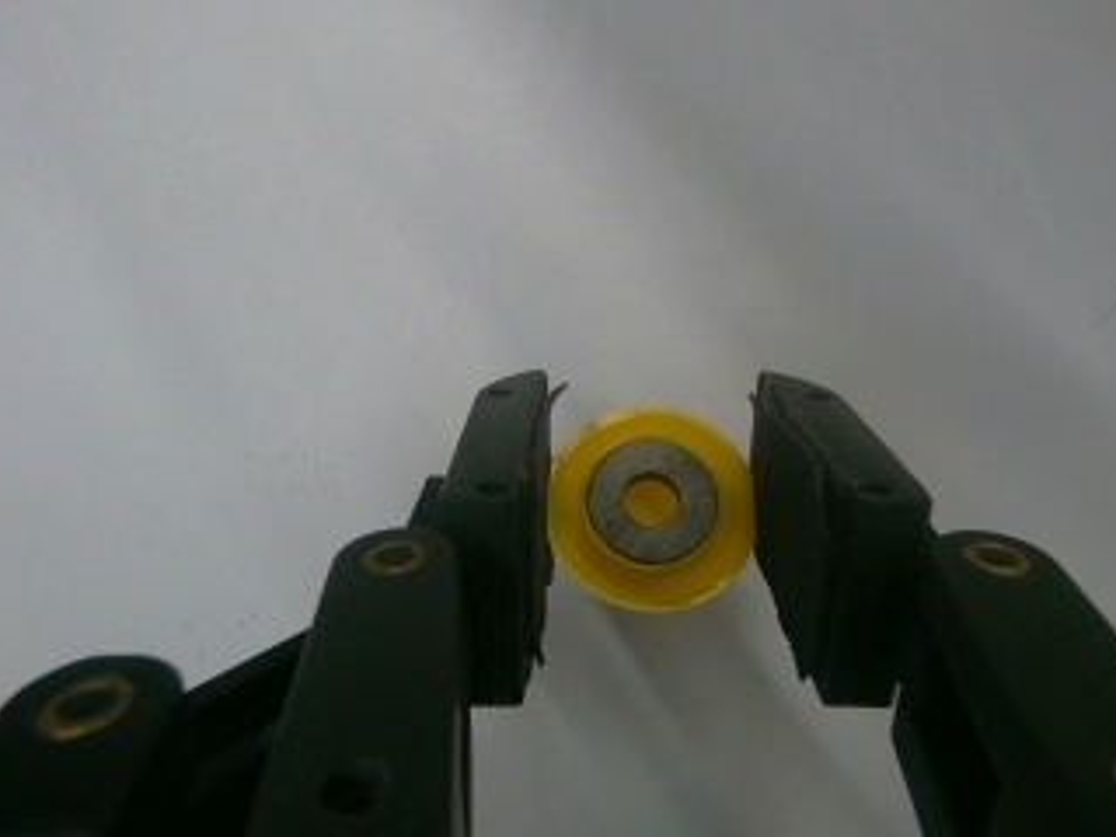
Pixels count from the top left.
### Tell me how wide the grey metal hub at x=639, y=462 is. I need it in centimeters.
1.5 centimeters

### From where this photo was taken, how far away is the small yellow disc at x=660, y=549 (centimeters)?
9.0 centimeters

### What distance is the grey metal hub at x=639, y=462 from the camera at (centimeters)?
8.9 centimeters

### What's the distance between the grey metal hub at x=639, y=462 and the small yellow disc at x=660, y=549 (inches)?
0.4 inches

